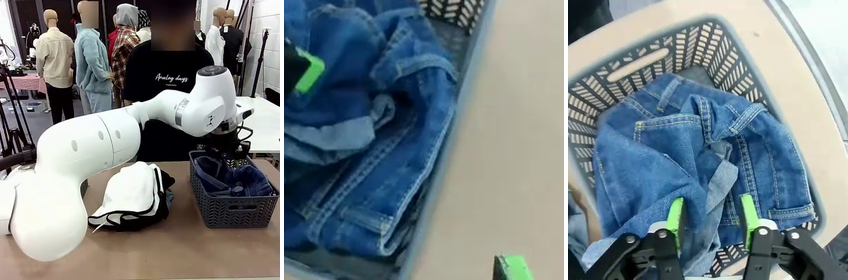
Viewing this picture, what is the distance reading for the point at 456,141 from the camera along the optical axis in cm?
48.0

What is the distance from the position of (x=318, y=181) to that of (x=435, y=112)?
0.132m

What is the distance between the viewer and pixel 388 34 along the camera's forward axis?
414mm

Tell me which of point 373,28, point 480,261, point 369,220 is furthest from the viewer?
point 480,261

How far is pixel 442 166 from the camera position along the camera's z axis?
1.121 feet

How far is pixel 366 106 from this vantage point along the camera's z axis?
1.390 feet

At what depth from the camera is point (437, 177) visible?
13.31 inches

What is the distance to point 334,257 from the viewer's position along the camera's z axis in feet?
1.419

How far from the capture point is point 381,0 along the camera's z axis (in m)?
0.485

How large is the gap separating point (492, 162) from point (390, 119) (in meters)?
0.117

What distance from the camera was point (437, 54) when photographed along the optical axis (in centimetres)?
38.2

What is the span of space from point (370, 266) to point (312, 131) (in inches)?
5.23

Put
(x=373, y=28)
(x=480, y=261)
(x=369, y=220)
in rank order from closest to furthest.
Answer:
(x=369, y=220)
(x=373, y=28)
(x=480, y=261)

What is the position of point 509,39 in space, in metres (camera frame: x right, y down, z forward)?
(0.093, -0.108, 0.521)

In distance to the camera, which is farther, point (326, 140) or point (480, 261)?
point (480, 261)

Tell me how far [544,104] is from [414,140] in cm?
17.8

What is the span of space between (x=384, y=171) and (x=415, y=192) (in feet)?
0.175

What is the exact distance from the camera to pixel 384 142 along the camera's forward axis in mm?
408

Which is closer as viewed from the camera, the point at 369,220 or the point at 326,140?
the point at 369,220

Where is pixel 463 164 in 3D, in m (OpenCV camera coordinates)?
(0.038, 0.023, 0.474)

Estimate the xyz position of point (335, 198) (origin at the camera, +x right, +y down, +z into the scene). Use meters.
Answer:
(-0.067, 0.045, 0.373)

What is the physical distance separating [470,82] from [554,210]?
0.574 ft
